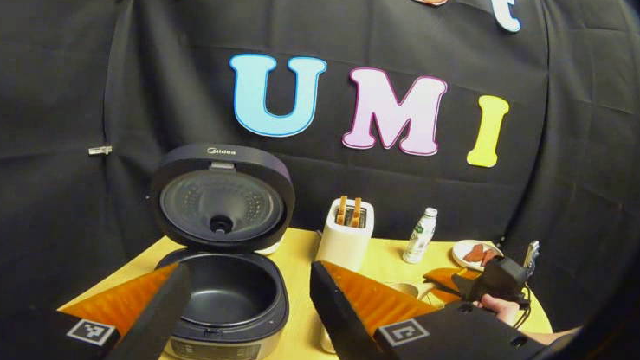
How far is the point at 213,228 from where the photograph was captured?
47.1 centimetres

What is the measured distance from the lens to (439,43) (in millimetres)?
851

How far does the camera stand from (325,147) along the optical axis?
973 mm

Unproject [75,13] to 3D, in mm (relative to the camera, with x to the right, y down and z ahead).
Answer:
(-797, -627, 489)

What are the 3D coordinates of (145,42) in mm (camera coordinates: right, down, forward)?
(-648, -593, 781)

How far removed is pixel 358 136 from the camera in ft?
3.147

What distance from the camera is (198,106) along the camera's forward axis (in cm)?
89.7

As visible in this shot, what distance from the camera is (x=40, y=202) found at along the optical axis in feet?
1.808

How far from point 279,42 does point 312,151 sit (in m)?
0.454

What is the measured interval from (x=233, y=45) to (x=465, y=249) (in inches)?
46.25

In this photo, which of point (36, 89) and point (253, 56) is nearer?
point (36, 89)

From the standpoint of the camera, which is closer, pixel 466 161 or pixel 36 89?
pixel 36 89

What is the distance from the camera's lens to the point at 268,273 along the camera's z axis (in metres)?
0.477

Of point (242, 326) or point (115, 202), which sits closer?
point (242, 326)

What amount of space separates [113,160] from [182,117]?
0.373m

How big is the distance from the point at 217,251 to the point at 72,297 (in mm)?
868

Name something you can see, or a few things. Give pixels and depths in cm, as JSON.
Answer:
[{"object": "cooker", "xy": [229, 304], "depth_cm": 49.7}]

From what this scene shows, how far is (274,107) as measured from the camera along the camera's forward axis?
0.922 meters
